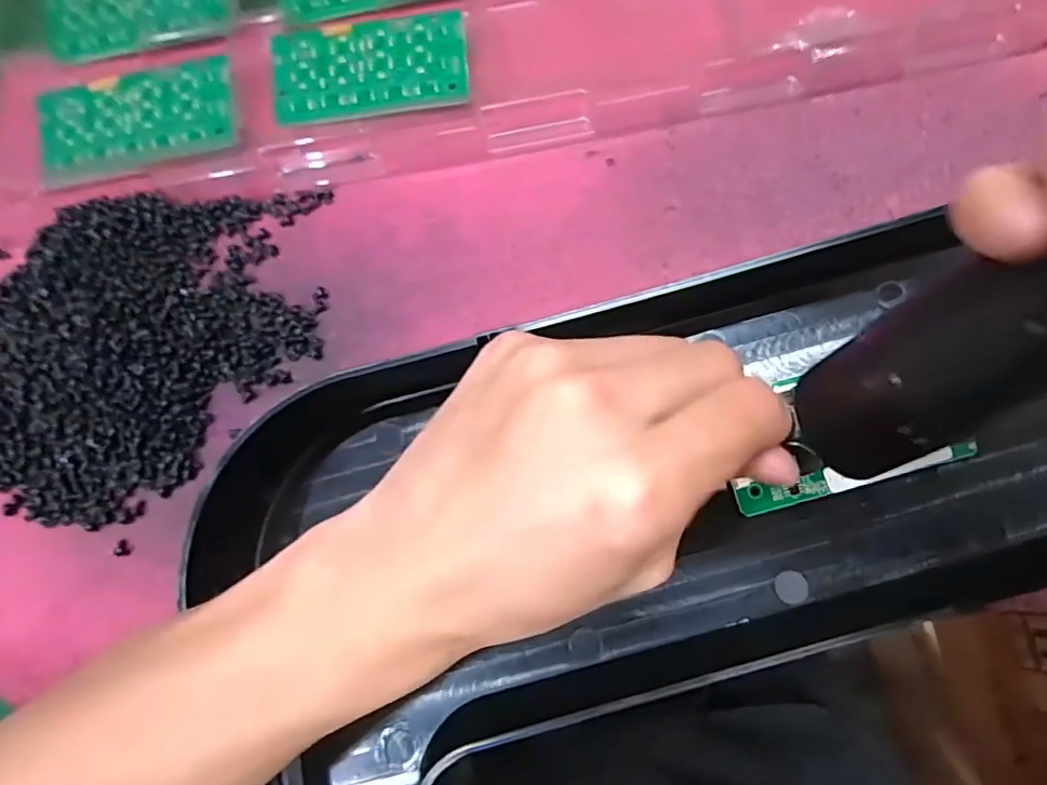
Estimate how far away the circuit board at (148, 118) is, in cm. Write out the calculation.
Endpoints: (39, 140), (233, 100)
Real size ≈ 9.4 cm
Size in the image = √((233 - 39)² + (140 - 100)²) = 198 px
Focal length ≈ 630 px
Depth = focal length × real size / size in the image = 630 × 9.4 / 198 = 29.9 cm
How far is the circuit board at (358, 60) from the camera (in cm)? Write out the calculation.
Endpoints: (272, 82), (468, 55)
Real size ≈ 9.4 cm
Size in the image = √((468 - 272)² + (82 - 55)²) = 198 px
Depth = focal length × real size / size in the image = 630 × 9.4 / 198 = 29.9 cm
